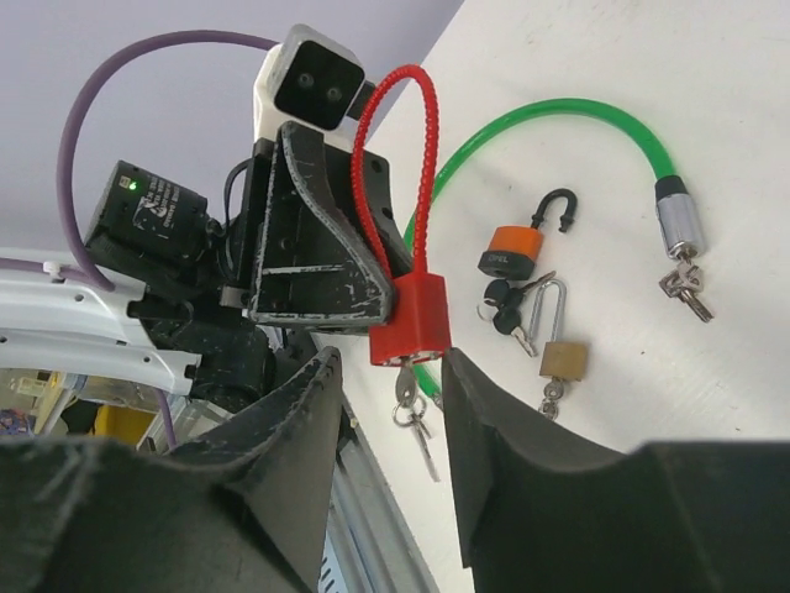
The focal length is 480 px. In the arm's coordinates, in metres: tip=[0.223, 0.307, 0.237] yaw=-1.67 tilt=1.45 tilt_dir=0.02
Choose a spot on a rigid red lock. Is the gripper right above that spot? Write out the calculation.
Rigid red lock: at (415, 336)
Spot straight below the gripper: (655, 461)
Offset right in the picture: about -0.007 m
Offset up in the picture: about 0.015 m
Picture right, in the arm's axes = (cos(yaw), sin(yaw)) = (cos(-1.67), sin(-1.67)) = (-0.099, -0.995)
Picture up, in the arm's axes = (-sin(yaw), cos(yaw)) = (0.995, -0.099)
Move = offset right * picture right + offset up * picture up = -0.007 * (-0.099, -0.995) + 0.015 * (0.995, -0.099) = (0.016, 0.005) m
Target = tip + move = (0.223, 0.307) + (0.016, 0.005) = (0.239, 0.312) m
Length of the move = sqrt(0.016^2 + 0.005^2) = 0.017 m
Lined up (within 0.02 m)? 0.017 < 0.02, so yes
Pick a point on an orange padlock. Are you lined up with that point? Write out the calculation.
Orange padlock: at (511, 253)
Spot straight below the gripper: (655, 461)
Offset right in the picture: about -0.061 m
Offset up in the picture: about 0.168 m
Picture right, in the arm's axes = (cos(yaw), sin(yaw)) = (cos(-1.67), sin(-1.67)) = (-0.099, -0.995)
Picture up, in the arm's axes = (-sin(yaw), cos(yaw)) = (0.995, -0.099)
Move = offset right * picture right + offset up * picture up = -0.061 * (-0.099, -0.995) + 0.168 * (0.995, -0.099) = (0.173, 0.044) m
Target = tip + move = (0.223, 0.307) + (0.173, 0.044) = (0.396, 0.351) m
Length of the move = sqrt(0.173^2 + 0.044^2) = 0.179 m
Lined up (within 0.02 m)? 0.179 >= 0.02, so no
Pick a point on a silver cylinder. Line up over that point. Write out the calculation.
Silver cylinder: at (679, 219)
Spot straight below the gripper: (655, 461)
Offset right in the picture: about 0.059 m
Offset up in the picture: about 0.137 m
Picture right, in the arm's axes = (cos(yaw), sin(yaw)) = (cos(-1.67), sin(-1.67)) = (-0.099, -0.995)
Picture up, in the arm's axes = (-sin(yaw), cos(yaw)) = (0.995, -0.099)
Move = offset right * picture right + offset up * picture up = 0.059 * (-0.099, -0.995) + 0.137 * (0.995, -0.099) = (0.130, -0.072) m
Target = tip + move = (0.223, 0.307) + (0.130, -0.072) = (0.353, 0.235) m
Length of the move = sqrt(0.130^2 + (-0.072)^2) = 0.149 m
Lined up to begin with (within 0.02 m)? 0.149 >= 0.02, so no
